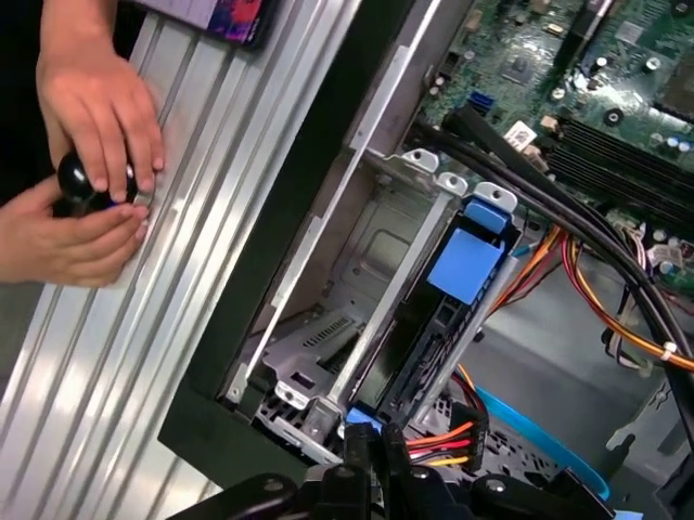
Length of the straight line joining the surface at (558, 505) and the surface at (365, 306)?
Answer:
0.256 metres
closest to cam between the surface at (91, 450) and the surface at (558, 505)?
Answer:
The surface at (558, 505)
I need the actual distance from the surface at (220, 211) to the surface at (121, 490), not the on-screen one.
Answer:
0.305 metres
For this image, determine the depth of the surface at (121, 490).
Answer:
0.431 metres
Estimate depth: the surface at (365, 306).
Answer:
0.351 metres
Tell me how much more distant the surface at (220, 211) is than the surface at (369, 376).
Answer:
0.184 metres
In this image, is the surface at (90, 163) over 0.58 metres away from the camera?
Answer:
No
What's the 3D distance the surface at (91, 450) to the surface at (369, 376)?
Answer:
0.390 metres
